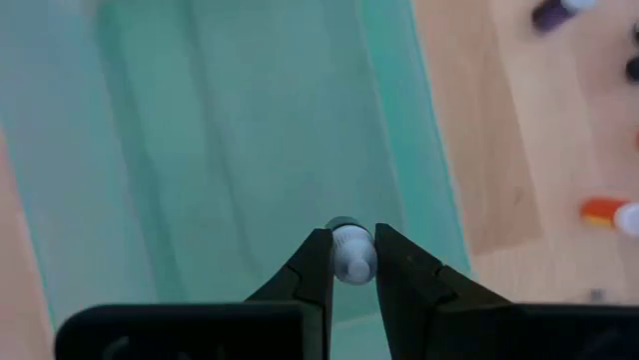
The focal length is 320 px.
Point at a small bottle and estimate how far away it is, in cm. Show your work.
Location: (609, 213)
Edges: (608, 226), (616, 199)
Apparent span = √((616 − 608)² + (226 − 199)²) = 28 px
Real span ≈ 1.7 cm
Distance from the camera = focal length × real span / apparent span = 320 × 1.7 / 28 = 19.4 cm
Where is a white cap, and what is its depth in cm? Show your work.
Location: (353, 248)
Edges: (354, 225), (356, 284)
Apparent span = √((356 − 354)² + (284 − 225)²) = 59 px
Real span ≈ 1.7 cm
Distance from the camera = focal length × real span / apparent span = 320 × 1.7 / 59 = 9.2 cm
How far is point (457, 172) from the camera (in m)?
0.200
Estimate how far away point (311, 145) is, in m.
0.200
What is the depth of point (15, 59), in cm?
20.0
